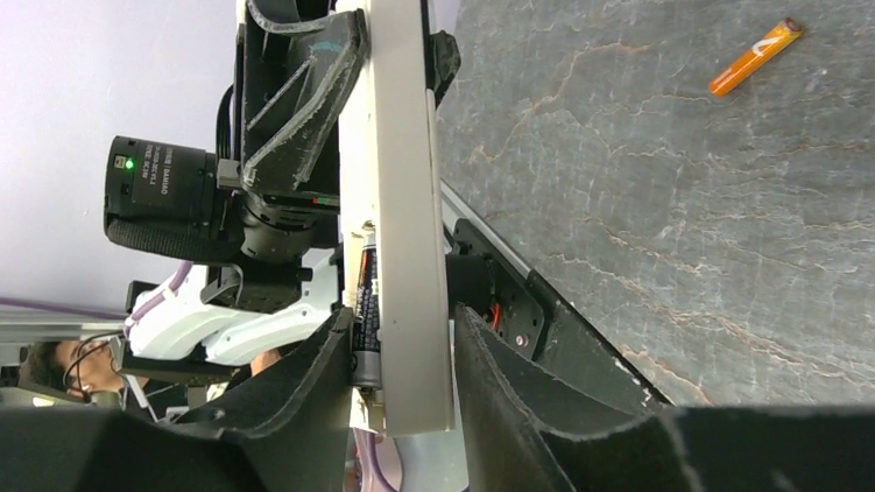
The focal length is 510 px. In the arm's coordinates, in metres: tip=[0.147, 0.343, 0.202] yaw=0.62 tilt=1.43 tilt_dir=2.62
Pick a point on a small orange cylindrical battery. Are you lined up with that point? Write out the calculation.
Small orange cylindrical battery: at (787, 30)
Spot straight below the gripper: (839, 332)
Gap right in the image ~ 0.012 m (as if seen from straight overhead; perspective puts the point's pixel left of the landing spot)
Gap up in the image ~ 0.135 m
Image right, in the arm's axes = (cos(yaw), sin(yaw)) = (cos(0.62), sin(0.62)) = (0.814, 0.581)
Image up, in the arm's axes = (-sin(yaw), cos(yaw)) = (-0.581, 0.814)
Move = gap right * image right + gap up * image up = 0.012 * (0.814, 0.581) + 0.135 * (-0.581, 0.814) = (-0.069, 0.117) m
New position = tip + move = (0.147, 0.343) + (-0.069, 0.117) = (0.078, 0.460) m
Length of the move = sqrt((-0.069)**2 + 0.117**2) = 0.136 m
Lined up (within 0.02 m)? 0.136 >= 0.02, so no
